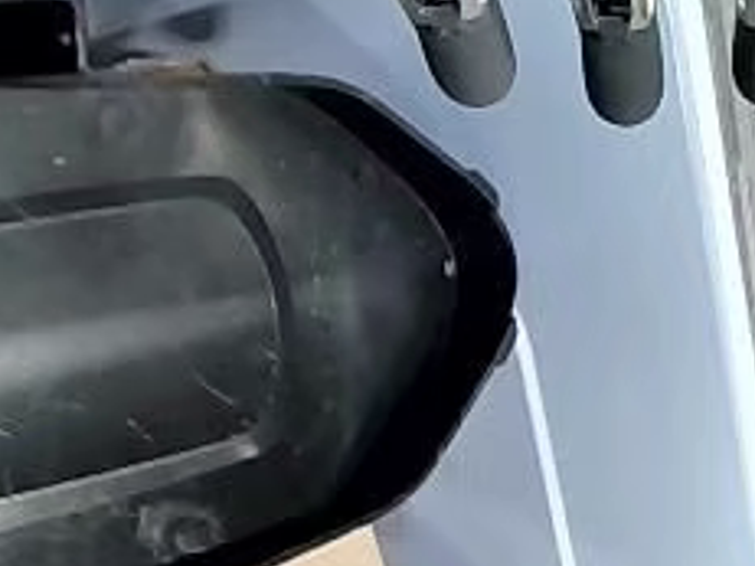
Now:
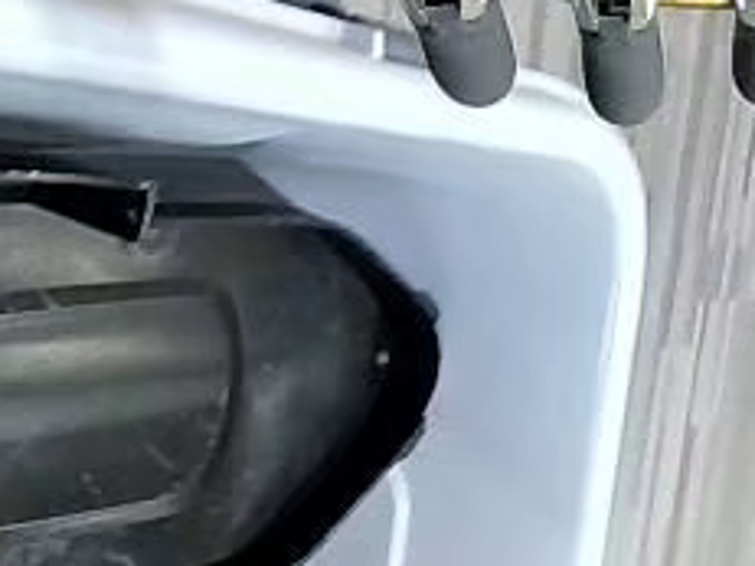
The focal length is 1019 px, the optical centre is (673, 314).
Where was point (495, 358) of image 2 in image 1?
[567, 171]
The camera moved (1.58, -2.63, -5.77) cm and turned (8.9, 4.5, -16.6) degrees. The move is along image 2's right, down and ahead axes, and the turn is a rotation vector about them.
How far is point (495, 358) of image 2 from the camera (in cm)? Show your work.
In image 1: (567, 171)
Lens distortion: small
With the camera's turn undone = (567, 171) rotated by (-8.9, -4.5, 16.6) degrees = (511, 292)
Parallax in y = 292 - 358 = -66 px
Pixels from centre = 292 - 314 = -22 px
Depth = (focal length · move down - pixels from centre · move ahead) / parallax = (1019 · (-2.63) - (-22) · (-5.77)) / (-66) = (-2679.97 - 126.94) / (-66) = -2806.91 / (-66) = 42.5 cm
